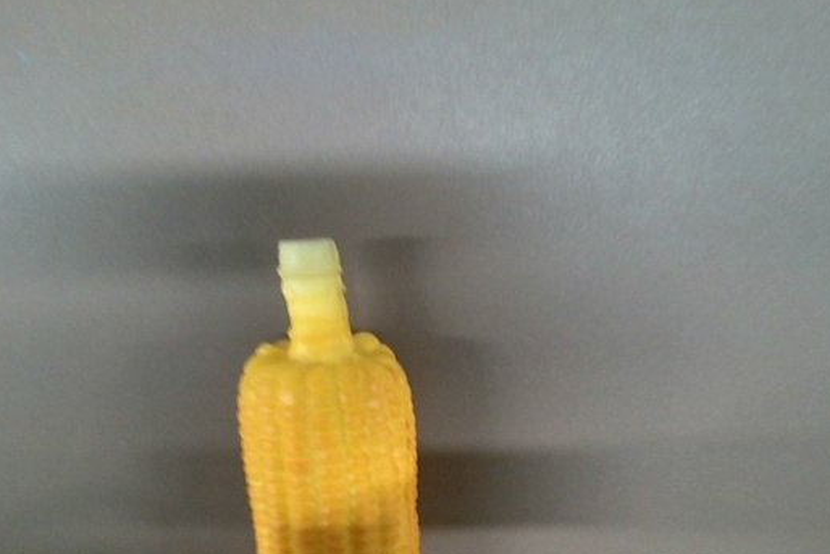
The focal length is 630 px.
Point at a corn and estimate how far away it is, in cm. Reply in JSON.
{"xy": [325, 404], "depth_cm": 16.9}
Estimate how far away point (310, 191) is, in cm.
18.7
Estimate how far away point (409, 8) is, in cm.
17.1
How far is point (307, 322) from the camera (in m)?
0.180
